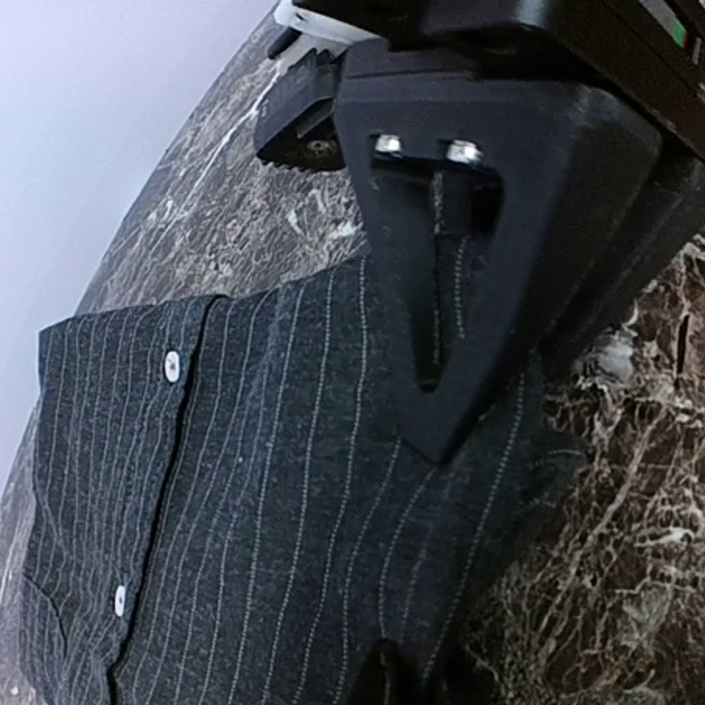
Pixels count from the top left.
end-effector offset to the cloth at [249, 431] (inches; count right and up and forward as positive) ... (-2.1, +0.1, +3.2)
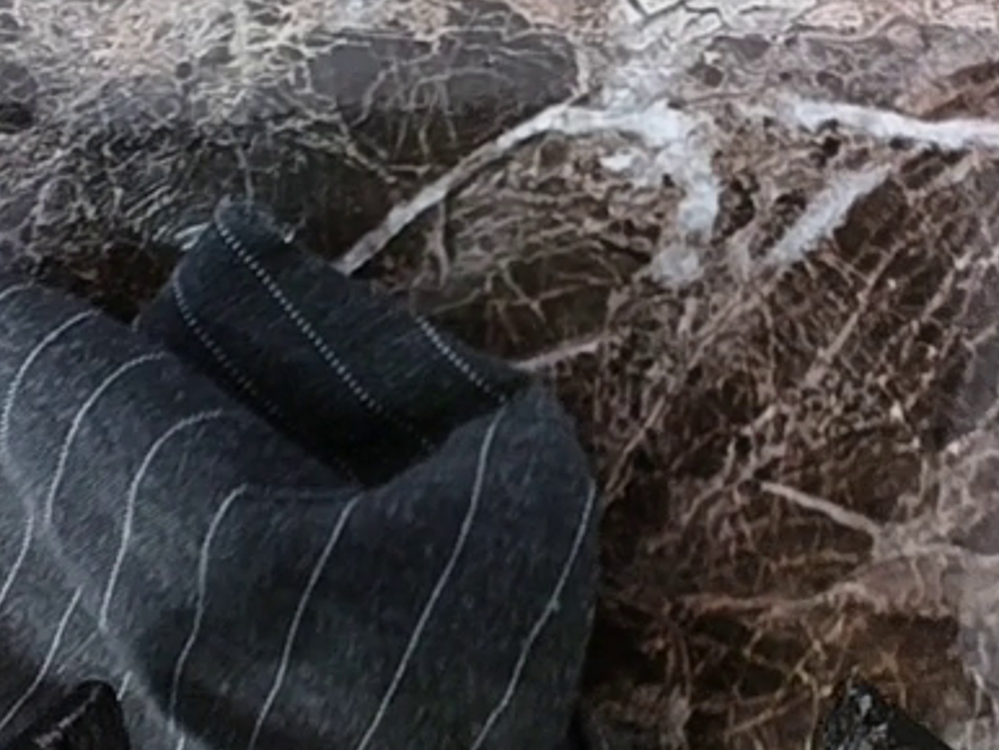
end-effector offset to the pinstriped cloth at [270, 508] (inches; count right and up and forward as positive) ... (-0.9, +1.0, +0.5)
